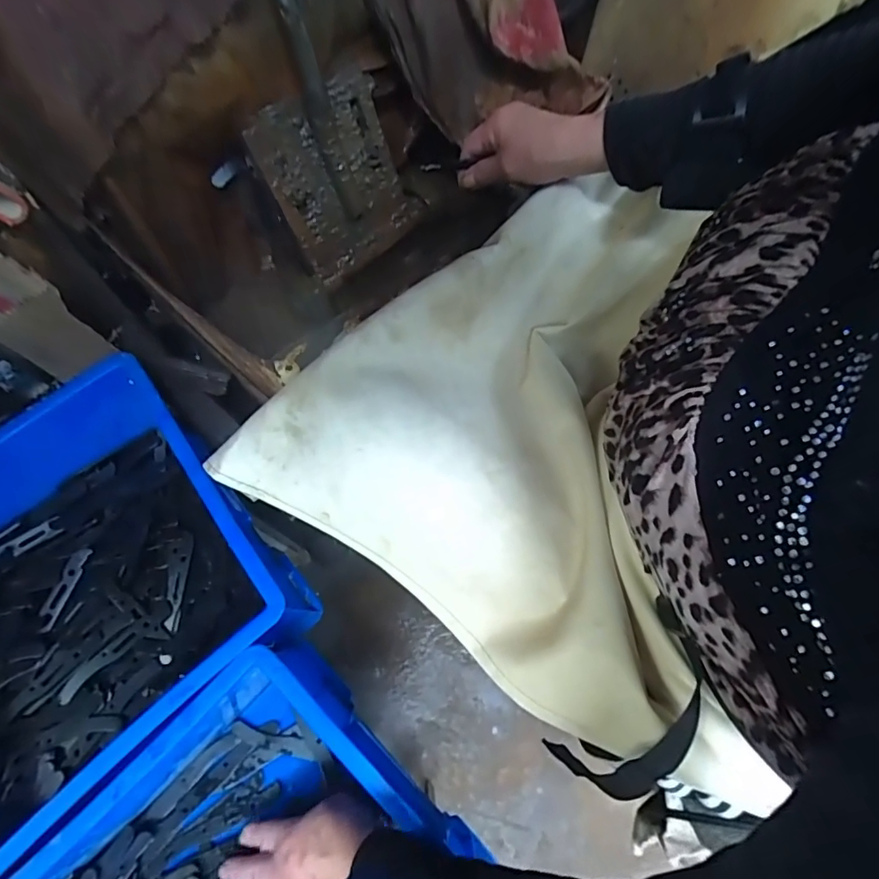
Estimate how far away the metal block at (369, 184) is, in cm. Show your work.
Edge pixels: (280, 101), (362, 268)
Physical span ≈ 20.2 cm
Span in the image = √((362 - 280)² + (268 - 101)²) = 186 px
Focal length ≈ 510 px
Depth = focal length · physical span / span in the image = 510 · 20.2 / 186 = 55.4 cm
